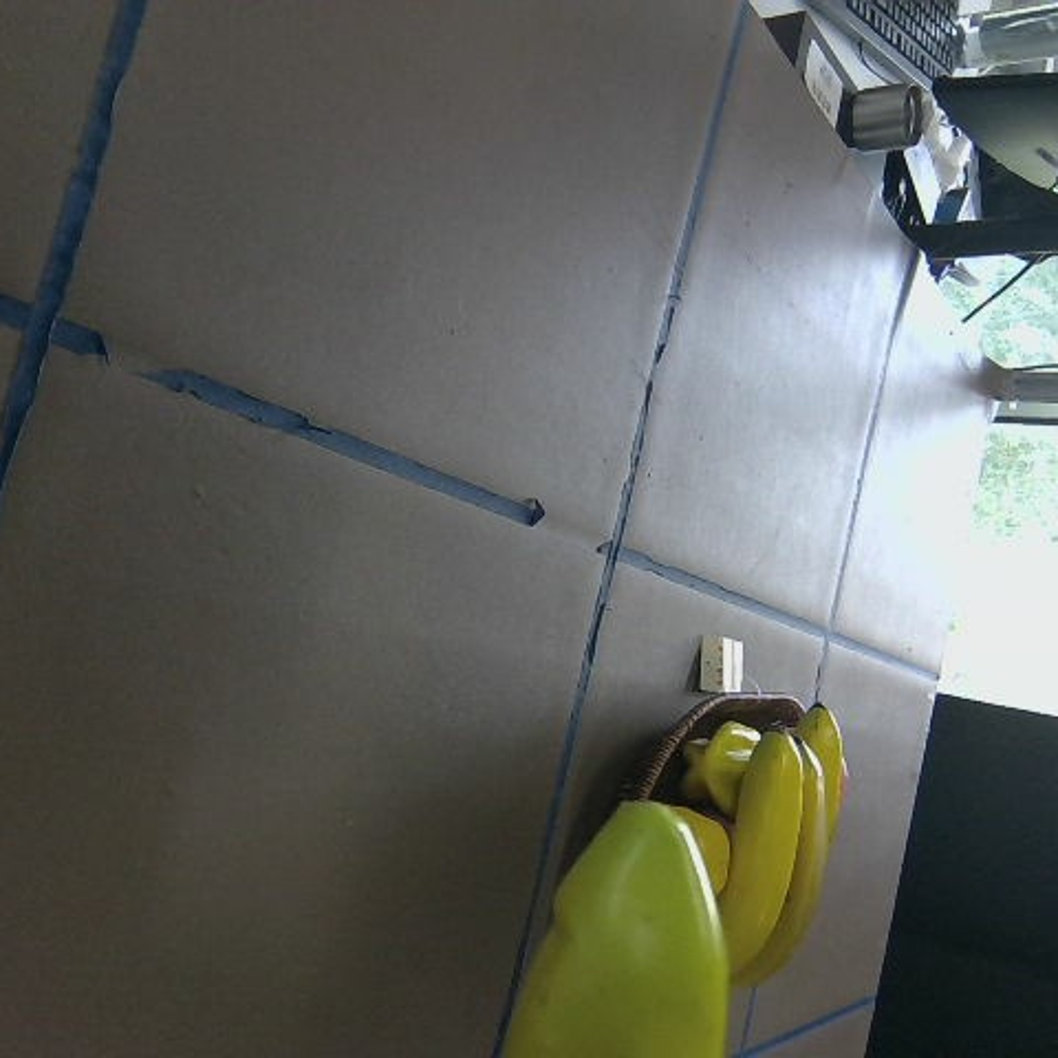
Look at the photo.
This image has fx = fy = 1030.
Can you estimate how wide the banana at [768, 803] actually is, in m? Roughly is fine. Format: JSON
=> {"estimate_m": 0.04}
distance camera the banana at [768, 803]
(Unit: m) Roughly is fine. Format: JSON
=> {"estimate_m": 0.68}
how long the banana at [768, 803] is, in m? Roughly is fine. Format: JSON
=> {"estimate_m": 0.16}
